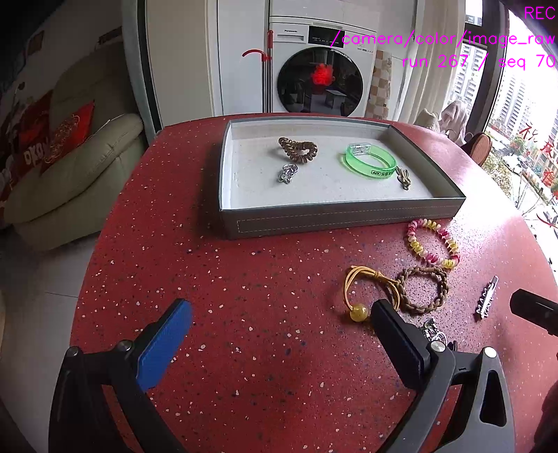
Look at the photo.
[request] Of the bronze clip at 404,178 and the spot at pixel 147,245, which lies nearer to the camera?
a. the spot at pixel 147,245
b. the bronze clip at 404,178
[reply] a
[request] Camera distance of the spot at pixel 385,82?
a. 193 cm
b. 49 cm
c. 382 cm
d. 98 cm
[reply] d
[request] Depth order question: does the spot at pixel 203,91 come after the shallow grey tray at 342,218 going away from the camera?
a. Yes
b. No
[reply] a
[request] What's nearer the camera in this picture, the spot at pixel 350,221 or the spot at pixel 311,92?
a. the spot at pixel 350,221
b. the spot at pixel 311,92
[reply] a
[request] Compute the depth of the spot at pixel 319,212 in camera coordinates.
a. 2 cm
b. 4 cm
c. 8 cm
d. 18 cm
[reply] d
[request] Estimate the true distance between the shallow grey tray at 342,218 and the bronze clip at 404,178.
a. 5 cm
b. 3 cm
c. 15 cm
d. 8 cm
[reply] c
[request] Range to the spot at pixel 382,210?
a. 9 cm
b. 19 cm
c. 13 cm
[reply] b
